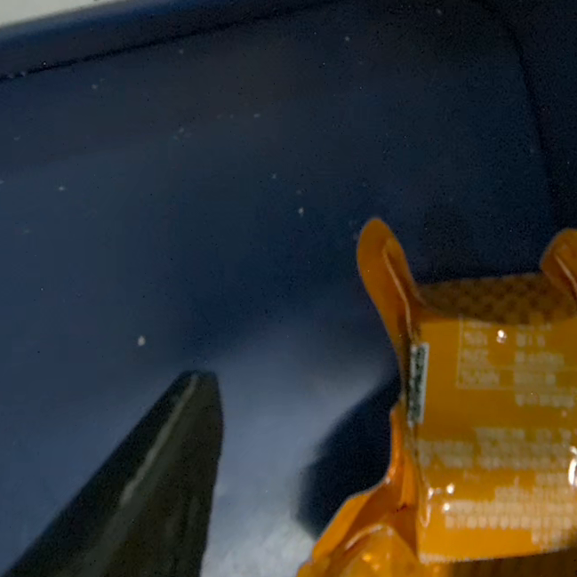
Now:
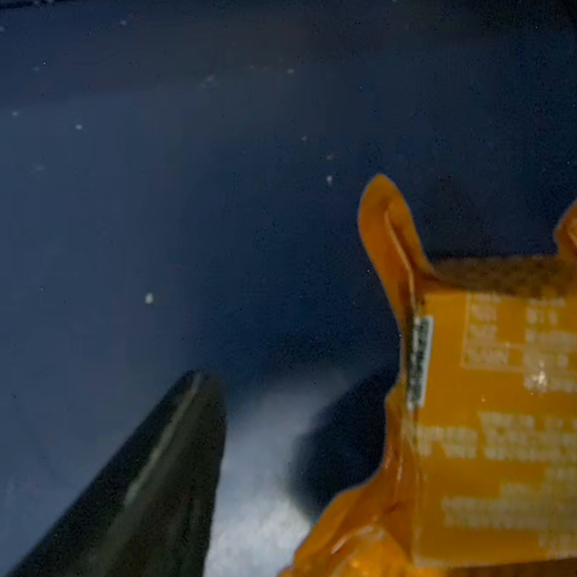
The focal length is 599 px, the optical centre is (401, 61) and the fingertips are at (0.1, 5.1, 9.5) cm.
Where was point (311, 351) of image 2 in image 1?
[304, 377]
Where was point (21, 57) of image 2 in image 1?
[0, 129]
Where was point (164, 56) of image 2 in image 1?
[136, 114]
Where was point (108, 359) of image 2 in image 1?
[106, 403]
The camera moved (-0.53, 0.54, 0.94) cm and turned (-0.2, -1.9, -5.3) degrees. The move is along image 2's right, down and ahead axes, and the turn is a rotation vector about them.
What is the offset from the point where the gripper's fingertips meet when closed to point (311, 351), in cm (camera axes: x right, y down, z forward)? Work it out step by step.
In image 1: (304, 377)
Lens distortion: small, but non-square pixels can throw off triangulation
Depth: about 11.2 cm
Right of the camera: about -1.7 cm
Down from the camera: about 5.1 cm
Offset = (right, down, depth) - fingertips = (-1.7, 5.1, 11.2) - (0.1, 5.1, 9.5) = (-1.8, 0.0, 1.7) cm
Between the fingers? maybe
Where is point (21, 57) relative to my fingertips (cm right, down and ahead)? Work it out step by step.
In image 1: (0, 129)
Lens distortion: small, but non-square pixels can throw off triangulation
Depth: about 10.8 cm
Right of the camera = (x - centre x) * depth / focal length = (21 - 401) * 10.8 / 599 = -6.9 cm
Down from the camera = (y - centre y) * depth / focal length = (57 - 61) * 10.8 / 599 = -0.1 cm
Offset = (right, down, depth) - fingertips = (-6.9, -0.1, 10.8) - (0.1, 5.1, 9.5) = (-7.0, -5.2, 1.3) cm
Between the fingers? no
